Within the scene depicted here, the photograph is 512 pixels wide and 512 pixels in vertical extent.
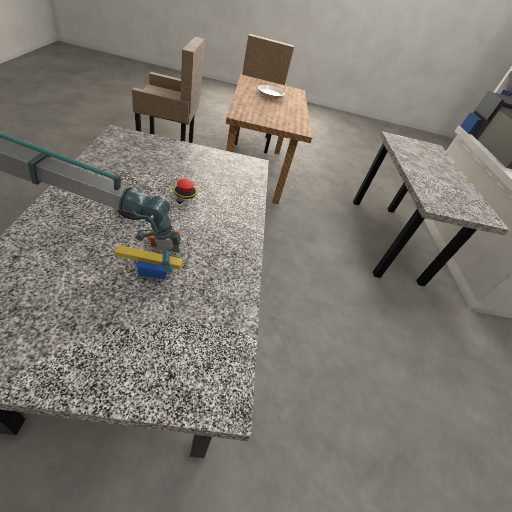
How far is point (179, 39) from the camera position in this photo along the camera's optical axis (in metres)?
4.879

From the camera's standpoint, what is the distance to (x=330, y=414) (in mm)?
1742

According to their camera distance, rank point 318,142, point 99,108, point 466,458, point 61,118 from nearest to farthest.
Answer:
point 466,458 < point 61,118 < point 99,108 < point 318,142

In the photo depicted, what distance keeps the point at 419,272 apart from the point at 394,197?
0.943 metres

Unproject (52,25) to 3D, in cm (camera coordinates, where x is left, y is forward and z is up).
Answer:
(312.6, 480.0, 354.1)

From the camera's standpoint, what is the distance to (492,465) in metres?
1.729

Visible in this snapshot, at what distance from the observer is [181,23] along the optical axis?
473.4cm

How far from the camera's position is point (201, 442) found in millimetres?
1292

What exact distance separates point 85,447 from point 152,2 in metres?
5.617

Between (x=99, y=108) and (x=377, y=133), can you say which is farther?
(x=377, y=133)

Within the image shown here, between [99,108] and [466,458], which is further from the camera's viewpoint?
[99,108]

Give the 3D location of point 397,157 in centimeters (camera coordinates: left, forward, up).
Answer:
(-114.7, 253.2, 79.8)

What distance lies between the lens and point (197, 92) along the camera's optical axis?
292.8 cm

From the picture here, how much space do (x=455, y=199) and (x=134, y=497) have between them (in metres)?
2.560

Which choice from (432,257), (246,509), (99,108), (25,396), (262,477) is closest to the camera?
(25,396)

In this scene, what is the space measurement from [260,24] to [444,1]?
8.505 feet

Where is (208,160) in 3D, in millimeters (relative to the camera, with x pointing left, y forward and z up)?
(282, 1856, 567)

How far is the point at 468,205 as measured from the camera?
219.2 cm

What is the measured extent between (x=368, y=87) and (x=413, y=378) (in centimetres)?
487.0

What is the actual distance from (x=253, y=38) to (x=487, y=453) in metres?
3.972

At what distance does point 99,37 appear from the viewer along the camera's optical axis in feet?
16.156

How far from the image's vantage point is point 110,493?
132.1 centimetres
